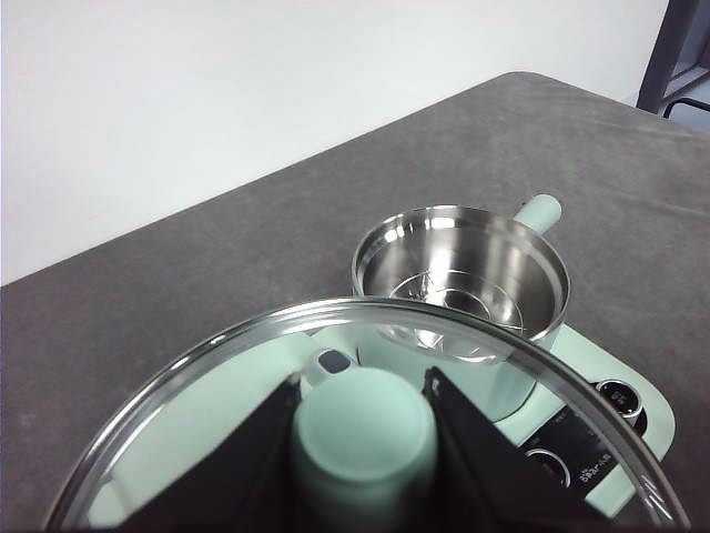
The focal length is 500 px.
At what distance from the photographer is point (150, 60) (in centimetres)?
55.2

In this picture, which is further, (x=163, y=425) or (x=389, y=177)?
(x=389, y=177)

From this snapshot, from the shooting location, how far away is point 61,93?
0.513m

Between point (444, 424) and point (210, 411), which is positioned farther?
point (210, 411)

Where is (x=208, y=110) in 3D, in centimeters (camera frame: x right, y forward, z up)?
(-19.1, 62.4, 19.3)

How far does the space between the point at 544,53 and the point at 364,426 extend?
1.102 m

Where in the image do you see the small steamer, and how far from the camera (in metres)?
(460,272), 0.434 metres

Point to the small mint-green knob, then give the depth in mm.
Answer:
[363,445], 94 mm

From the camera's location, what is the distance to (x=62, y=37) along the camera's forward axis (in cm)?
48.9

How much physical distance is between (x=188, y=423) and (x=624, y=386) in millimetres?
329

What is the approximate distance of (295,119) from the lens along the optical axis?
2.345 feet

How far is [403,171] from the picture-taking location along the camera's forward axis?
731 mm

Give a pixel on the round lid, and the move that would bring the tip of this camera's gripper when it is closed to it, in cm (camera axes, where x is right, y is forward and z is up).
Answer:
(366,422), offset (0.0, -2.5, 0.0)

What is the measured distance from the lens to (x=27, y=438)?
1.404 feet

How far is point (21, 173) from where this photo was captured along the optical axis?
1.722ft

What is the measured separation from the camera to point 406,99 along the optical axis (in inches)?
33.01

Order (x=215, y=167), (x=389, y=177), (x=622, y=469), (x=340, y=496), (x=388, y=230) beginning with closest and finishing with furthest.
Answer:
(x=340, y=496)
(x=622, y=469)
(x=388, y=230)
(x=215, y=167)
(x=389, y=177)

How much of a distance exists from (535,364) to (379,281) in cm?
24.7

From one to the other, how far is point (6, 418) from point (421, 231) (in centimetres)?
39.7

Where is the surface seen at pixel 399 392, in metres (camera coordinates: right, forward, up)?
(0.008, 0.103, -0.026)
